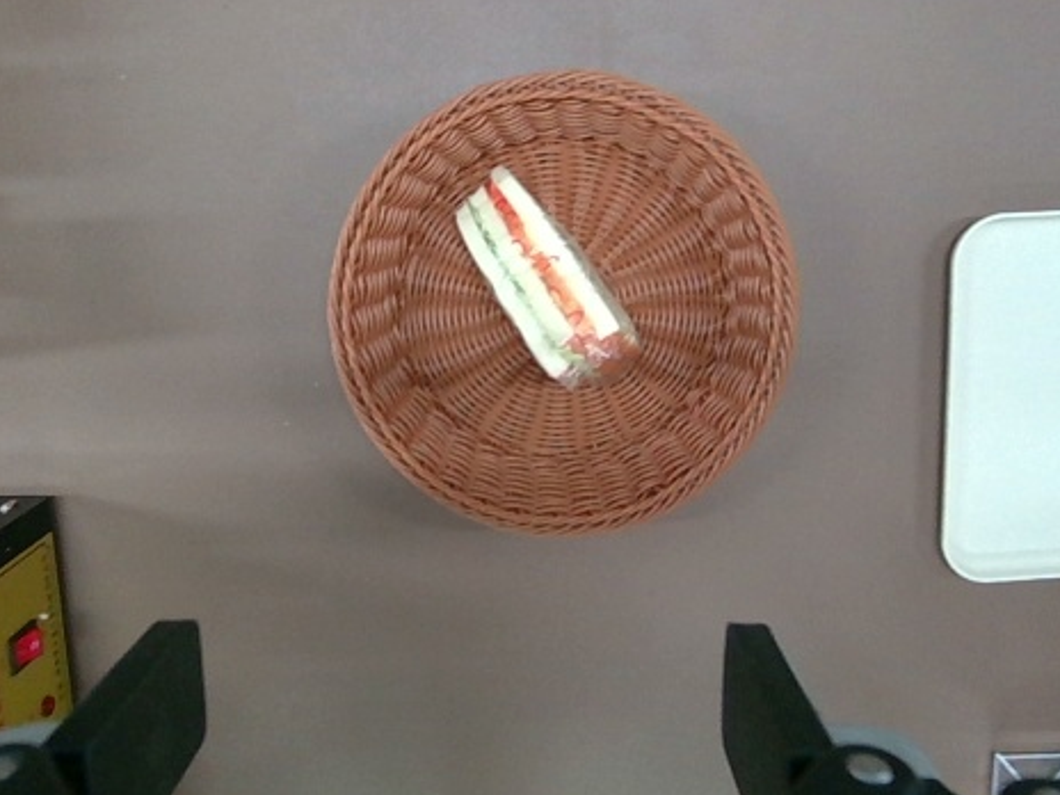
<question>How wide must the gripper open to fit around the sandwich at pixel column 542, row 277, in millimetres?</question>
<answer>Around 53 millimetres, I'd say.</answer>
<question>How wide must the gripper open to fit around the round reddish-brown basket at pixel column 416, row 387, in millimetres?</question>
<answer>Around 292 millimetres, I'd say.</answer>
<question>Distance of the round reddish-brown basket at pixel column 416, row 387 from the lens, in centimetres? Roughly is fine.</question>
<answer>60 centimetres from the camera.</answer>
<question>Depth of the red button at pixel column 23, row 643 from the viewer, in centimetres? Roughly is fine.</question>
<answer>Depth: 58 centimetres.</answer>
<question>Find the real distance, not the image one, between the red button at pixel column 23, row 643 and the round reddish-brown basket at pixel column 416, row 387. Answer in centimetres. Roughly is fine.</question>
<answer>I get 31 centimetres.</answer>
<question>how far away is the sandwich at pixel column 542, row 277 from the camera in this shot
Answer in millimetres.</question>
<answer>Roughly 503 millimetres from the viewpoint.</answer>
